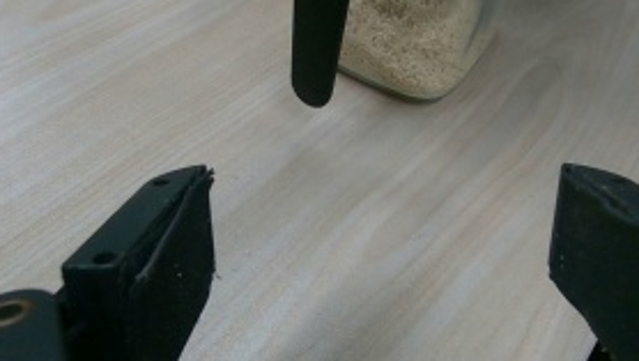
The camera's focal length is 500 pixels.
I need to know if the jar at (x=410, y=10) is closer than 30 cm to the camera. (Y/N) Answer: Y.
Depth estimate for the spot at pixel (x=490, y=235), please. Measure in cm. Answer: 16.3 cm.
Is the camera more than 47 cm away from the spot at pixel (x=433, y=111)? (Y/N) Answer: N.
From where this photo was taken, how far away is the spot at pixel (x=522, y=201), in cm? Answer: 17.1 cm.
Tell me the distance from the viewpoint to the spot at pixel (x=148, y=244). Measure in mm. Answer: 74 mm.
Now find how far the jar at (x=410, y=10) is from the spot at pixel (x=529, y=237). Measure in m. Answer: 0.086 m.
